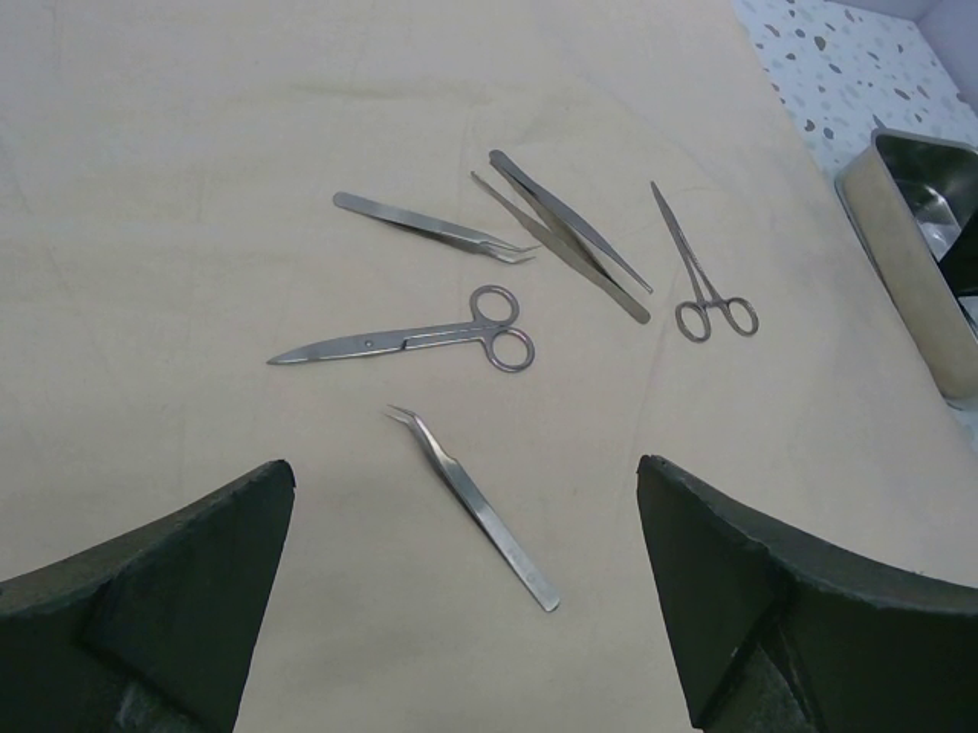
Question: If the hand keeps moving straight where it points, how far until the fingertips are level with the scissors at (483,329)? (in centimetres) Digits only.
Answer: 15.0

